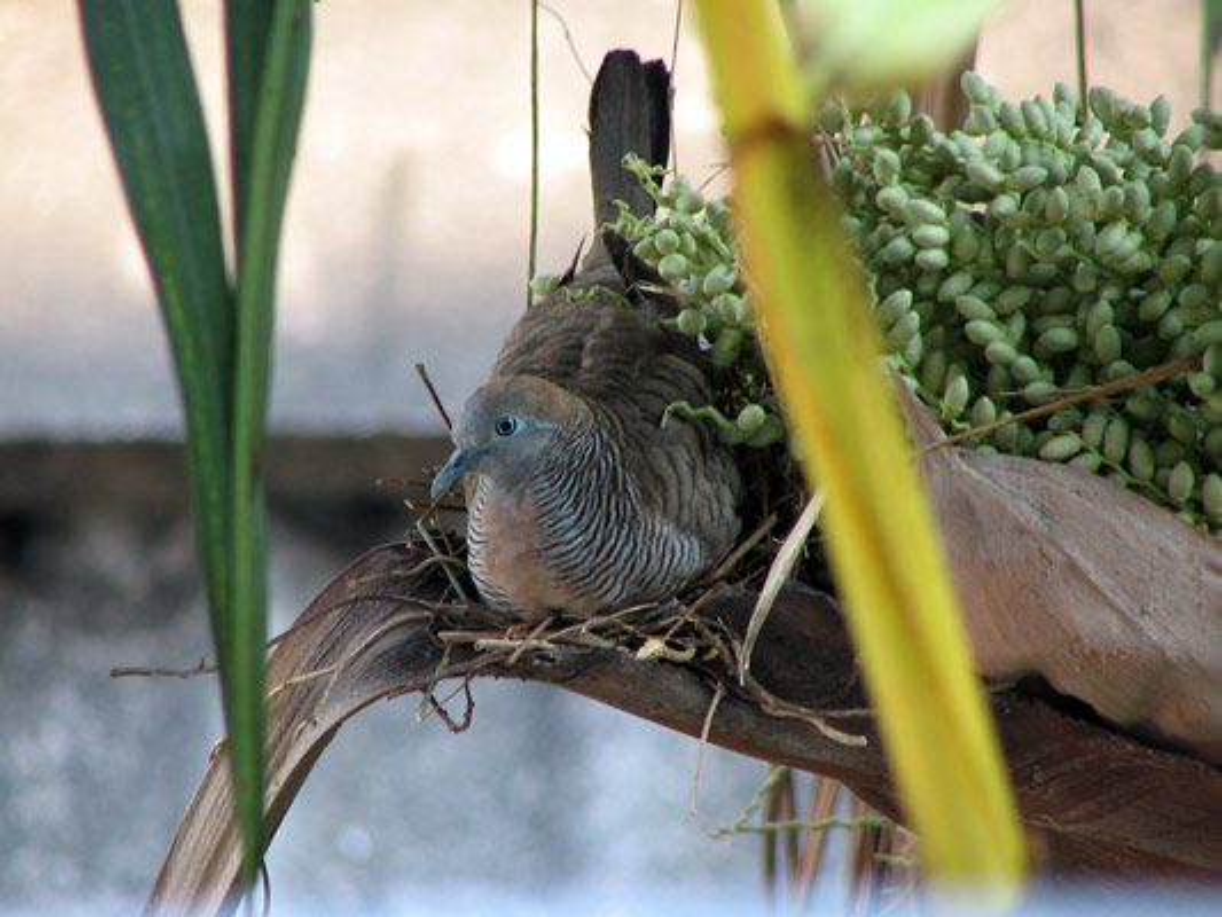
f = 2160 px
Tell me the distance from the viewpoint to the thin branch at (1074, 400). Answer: 583mm.
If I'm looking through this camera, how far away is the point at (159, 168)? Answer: 385mm.
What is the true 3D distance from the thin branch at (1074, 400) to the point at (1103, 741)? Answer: 92mm.
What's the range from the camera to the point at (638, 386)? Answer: 722mm.
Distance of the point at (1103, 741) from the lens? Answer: 570mm.
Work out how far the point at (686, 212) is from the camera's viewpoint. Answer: 629mm.
